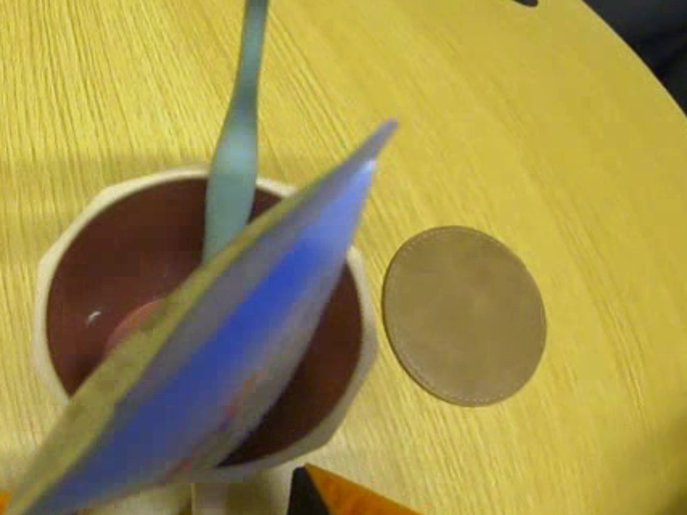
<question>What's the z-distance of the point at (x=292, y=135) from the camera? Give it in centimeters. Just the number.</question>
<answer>24.6</answer>
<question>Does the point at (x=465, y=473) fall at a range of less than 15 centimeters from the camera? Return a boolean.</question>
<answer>false</answer>
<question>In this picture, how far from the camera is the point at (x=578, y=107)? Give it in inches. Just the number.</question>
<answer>13.8</answer>
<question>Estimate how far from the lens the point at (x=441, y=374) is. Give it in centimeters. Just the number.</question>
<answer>21.6</answer>
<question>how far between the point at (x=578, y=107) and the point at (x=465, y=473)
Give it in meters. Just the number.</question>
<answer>0.300</answer>
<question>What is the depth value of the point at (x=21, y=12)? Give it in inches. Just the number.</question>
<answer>9.1</answer>
